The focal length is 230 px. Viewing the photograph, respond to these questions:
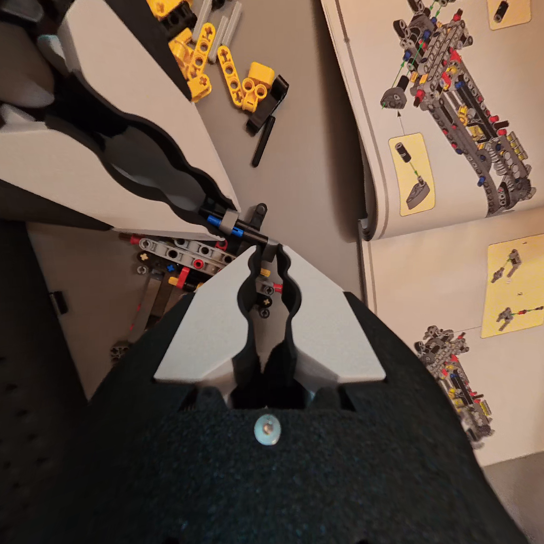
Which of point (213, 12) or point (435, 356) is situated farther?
point (435, 356)

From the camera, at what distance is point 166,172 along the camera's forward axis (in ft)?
0.496

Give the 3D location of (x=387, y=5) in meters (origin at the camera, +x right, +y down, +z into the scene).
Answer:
(0.068, -0.157, 0.134)

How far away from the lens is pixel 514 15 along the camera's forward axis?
14.1cm

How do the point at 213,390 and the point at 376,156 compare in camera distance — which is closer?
the point at 213,390

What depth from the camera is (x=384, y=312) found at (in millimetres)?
185

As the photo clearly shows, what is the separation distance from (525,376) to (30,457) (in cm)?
42.0

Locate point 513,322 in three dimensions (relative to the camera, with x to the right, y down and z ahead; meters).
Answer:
(0.209, 0.044, 0.198)

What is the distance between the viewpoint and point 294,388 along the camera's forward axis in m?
0.182

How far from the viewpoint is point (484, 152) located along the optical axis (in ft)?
0.477

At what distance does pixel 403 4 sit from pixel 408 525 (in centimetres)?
23.0

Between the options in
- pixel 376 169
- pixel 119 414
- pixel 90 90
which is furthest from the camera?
pixel 376 169

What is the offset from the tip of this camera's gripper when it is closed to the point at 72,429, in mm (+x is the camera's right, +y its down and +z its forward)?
(-151, 135, 22)

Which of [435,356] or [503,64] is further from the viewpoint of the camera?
[435,356]

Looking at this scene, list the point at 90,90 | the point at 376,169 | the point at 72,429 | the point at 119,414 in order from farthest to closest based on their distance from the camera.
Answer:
the point at 72,429, the point at 376,169, the point at 90,90, the point at 119,414

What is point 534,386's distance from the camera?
0.713ft

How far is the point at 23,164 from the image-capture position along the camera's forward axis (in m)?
0.076

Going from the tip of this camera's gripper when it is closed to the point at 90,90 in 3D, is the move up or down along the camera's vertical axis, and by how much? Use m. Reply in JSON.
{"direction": "up", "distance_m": 0.046}

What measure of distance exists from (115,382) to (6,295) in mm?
150

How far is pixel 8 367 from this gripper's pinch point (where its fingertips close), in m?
0.192

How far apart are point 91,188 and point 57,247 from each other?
0.102m

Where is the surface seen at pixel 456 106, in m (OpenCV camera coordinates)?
(0.115, -0.103, 0.142)

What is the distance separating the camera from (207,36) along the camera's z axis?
0.134m

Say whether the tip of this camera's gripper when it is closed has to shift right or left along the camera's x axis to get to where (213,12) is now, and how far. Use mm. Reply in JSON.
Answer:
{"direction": "left", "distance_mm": 33}

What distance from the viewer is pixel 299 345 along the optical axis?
7.3cm

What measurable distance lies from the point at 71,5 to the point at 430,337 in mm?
269

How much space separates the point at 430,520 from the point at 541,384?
299 mm
